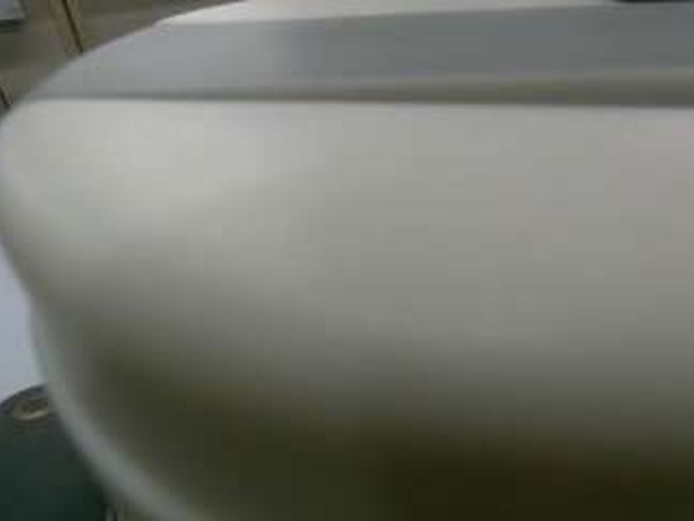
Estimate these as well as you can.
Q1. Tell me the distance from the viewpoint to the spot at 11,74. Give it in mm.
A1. 1107mm

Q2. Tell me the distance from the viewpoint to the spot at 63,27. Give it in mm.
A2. 1127mm

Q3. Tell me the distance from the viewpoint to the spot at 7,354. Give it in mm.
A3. 199mm

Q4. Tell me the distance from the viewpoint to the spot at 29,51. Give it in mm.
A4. 1107mm

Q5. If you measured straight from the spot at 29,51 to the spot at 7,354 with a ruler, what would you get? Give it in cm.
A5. 120.4cm

